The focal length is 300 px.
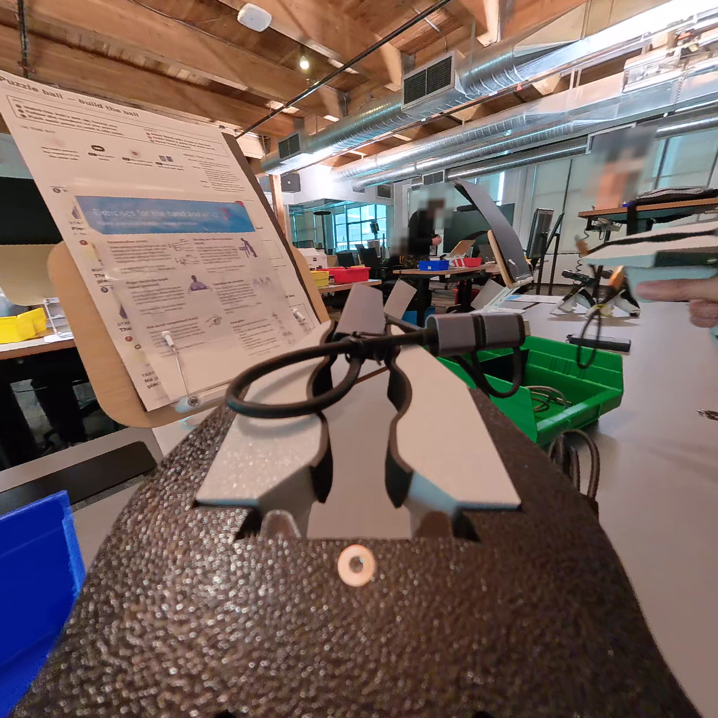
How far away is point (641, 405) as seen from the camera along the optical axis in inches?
19.70

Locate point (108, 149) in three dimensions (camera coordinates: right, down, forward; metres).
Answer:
(-0.330, -0.277, 0.397)

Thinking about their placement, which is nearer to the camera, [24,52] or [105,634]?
[105,634]

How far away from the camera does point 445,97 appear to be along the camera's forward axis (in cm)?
330.7

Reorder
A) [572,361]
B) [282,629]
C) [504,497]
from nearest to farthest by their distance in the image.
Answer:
[282,629] < [504,497] < [572,361]

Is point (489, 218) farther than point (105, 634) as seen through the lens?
Yes

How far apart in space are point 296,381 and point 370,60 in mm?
4988

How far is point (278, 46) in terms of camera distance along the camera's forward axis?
3708mm

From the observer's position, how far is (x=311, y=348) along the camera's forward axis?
105mm

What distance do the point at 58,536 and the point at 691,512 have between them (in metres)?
0.56

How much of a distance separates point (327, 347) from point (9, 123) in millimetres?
516

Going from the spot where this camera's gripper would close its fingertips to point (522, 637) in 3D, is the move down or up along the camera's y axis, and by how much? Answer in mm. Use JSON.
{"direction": "down", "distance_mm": 54}

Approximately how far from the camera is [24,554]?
0.21m

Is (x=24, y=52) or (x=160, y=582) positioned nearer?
(x=160, y=582)

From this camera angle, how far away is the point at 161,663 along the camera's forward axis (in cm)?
4.0

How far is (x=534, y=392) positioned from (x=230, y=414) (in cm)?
56.9

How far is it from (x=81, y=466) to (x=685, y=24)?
15.164ft

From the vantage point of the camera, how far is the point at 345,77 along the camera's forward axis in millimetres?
4385

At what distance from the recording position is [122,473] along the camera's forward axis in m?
0.40

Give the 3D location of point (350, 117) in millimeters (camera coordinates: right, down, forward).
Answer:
(-123, -3370, 4213)

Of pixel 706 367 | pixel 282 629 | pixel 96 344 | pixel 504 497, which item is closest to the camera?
pixel 282 629

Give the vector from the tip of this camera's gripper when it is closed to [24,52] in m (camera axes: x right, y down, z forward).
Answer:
(-3.171, -2.887, 2.700)

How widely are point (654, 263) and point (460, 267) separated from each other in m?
3.79

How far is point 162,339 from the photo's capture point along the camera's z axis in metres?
0.36

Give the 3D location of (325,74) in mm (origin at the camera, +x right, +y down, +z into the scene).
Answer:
(-475, -3995, 4231)

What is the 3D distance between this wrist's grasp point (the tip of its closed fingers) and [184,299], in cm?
33.8

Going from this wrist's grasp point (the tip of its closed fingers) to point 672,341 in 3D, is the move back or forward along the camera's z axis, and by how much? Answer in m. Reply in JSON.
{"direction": "forward", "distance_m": 0.670}
